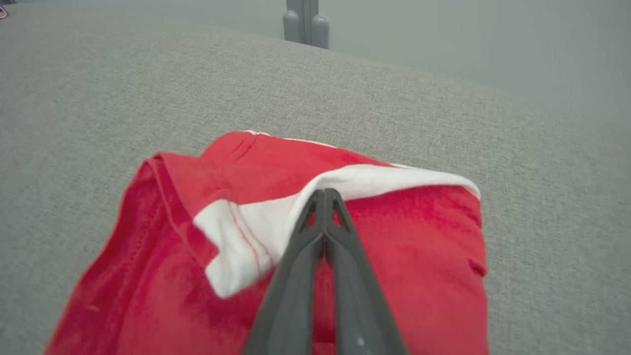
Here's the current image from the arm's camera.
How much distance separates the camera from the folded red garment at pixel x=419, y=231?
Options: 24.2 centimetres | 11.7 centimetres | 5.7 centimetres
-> 11.7 centimetres
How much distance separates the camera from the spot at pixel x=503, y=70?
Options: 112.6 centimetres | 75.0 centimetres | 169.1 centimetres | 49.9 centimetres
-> 49.9 centimetres
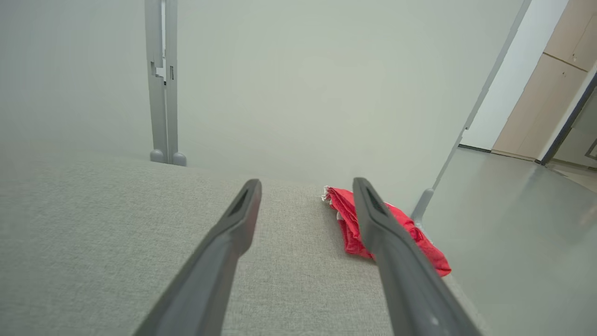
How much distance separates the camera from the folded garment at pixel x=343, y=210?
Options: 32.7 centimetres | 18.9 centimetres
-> 32.7 centimetres
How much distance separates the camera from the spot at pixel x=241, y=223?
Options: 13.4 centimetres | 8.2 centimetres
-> 8.2 centimetres
